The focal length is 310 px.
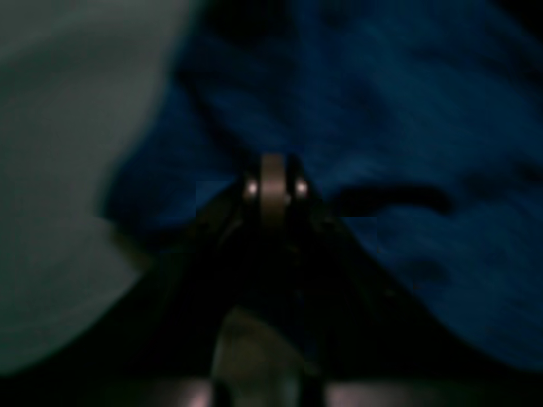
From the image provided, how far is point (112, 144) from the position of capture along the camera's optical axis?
152 mm

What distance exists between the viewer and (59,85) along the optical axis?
153 millimetres

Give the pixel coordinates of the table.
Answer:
(18, 141)

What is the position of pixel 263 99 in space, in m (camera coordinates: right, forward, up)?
(-0.003, 0.140, 0.047)

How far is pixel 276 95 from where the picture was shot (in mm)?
139

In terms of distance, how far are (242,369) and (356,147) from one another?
0.116 m

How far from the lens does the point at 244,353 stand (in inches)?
5.72

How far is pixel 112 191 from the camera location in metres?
0.152

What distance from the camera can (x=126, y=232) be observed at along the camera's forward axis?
0.152 m

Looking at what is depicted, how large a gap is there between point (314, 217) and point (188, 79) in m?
0.099

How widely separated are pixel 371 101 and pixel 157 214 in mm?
111

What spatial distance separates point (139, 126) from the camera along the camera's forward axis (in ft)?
0.490

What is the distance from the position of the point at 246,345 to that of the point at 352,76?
13.3cm

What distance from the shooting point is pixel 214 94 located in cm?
14.3

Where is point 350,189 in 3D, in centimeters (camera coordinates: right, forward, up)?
(3.5, 13.5, 0.6)
